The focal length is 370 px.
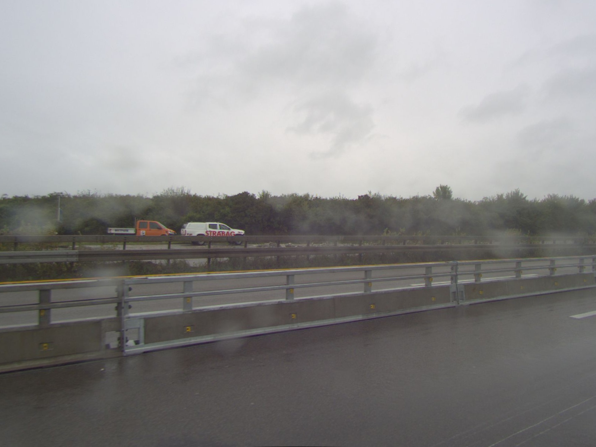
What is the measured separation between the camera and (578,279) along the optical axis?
9878 mm

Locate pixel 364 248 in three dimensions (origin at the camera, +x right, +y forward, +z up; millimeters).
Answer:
(2864, 15680, -1031)

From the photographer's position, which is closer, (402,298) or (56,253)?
(402,298)

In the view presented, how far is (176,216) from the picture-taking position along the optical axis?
4359 centimetres

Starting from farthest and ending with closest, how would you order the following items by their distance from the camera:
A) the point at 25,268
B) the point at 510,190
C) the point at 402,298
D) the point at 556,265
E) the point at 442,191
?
the point at 510,190, the point at 442,191, the point at 25,268, the point at 556,265, the point at 402,298

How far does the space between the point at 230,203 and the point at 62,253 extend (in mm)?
34108

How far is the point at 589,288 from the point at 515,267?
3228 mm

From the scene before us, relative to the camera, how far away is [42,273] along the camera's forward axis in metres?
10.2

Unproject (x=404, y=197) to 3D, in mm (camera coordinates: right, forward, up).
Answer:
(16024, 55128, 3739)

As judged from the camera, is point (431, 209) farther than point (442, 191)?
No

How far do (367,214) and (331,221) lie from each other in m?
5.37

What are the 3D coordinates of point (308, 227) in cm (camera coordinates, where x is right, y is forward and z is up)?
(139, 4676, -42)

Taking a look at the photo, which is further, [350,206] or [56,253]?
[350,206]

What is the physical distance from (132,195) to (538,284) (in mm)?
42919

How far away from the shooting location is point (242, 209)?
146 feet

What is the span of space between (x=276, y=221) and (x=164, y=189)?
48.6 ft

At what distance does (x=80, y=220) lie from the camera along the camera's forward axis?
41.9 m

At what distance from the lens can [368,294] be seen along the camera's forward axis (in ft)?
20.0

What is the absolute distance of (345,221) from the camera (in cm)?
4806

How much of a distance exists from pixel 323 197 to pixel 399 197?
12.2 m

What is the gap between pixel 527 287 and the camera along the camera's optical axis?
27.4ft

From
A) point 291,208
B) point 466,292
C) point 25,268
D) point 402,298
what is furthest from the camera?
point 291,208

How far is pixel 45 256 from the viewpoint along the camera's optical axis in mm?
9998
